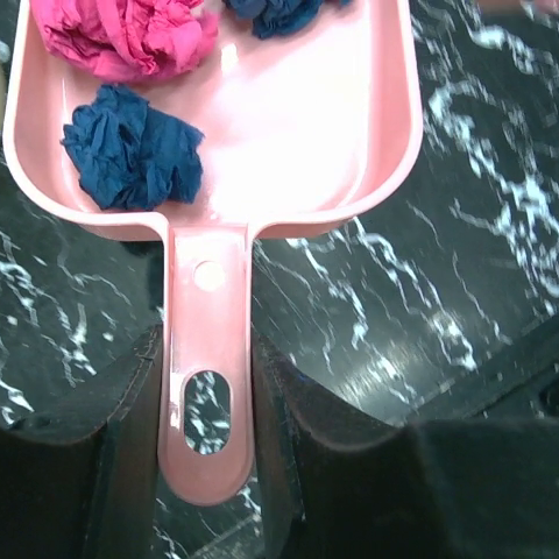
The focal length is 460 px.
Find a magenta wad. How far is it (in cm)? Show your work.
Pixel: (129, 35)
Opposite edges: (43, 41), (216, 41)
Span in the image = 216 - 43 = 173 px
Real span ≈ 6.2 cm
Depth = focal length · real span / span in the image = 460 · 6.2 / 173 = 16.5 cm
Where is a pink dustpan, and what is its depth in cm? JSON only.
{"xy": [315, 128], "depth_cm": 17.4}
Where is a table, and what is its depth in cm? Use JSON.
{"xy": [502, 233], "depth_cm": 39.8}
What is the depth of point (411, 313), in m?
0.394
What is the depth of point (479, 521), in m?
0.030
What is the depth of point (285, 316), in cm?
40.0
